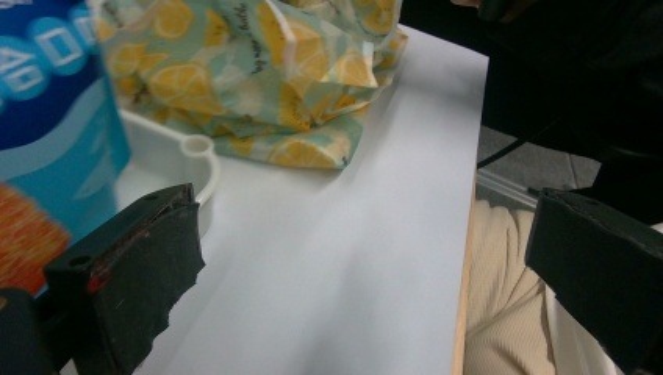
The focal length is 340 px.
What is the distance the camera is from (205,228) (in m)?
0.183

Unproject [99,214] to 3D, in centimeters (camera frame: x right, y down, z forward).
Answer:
(-9.7, 1.1, 14.1)

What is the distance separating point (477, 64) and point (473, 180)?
0.226m

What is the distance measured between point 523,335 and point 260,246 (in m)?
0.205

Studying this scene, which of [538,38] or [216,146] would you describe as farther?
[538,38]

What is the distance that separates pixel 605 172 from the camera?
360 mm

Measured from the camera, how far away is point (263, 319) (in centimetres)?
16.2

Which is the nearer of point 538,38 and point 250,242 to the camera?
point 250,242

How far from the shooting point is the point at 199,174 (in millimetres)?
180

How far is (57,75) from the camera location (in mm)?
104

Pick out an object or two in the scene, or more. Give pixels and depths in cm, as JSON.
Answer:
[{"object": "snack bag", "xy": [47, 100], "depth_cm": 10.3}, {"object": "pouch", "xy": [266, 71], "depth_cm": 17.9}, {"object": "tray", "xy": [168, 160], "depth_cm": 18.9}]

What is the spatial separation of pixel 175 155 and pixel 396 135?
0.175 m

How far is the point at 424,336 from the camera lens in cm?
17.4

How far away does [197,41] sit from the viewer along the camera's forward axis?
19.3cm

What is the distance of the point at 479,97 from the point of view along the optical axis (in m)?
0.366

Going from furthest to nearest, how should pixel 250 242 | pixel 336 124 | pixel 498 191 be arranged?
1. pixel 498 191
2. pixel 336 124
3. pixel 250 242

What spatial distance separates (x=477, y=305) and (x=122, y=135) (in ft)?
0.936

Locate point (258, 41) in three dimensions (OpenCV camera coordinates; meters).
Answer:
(-0.037, -0.074, 0.171)
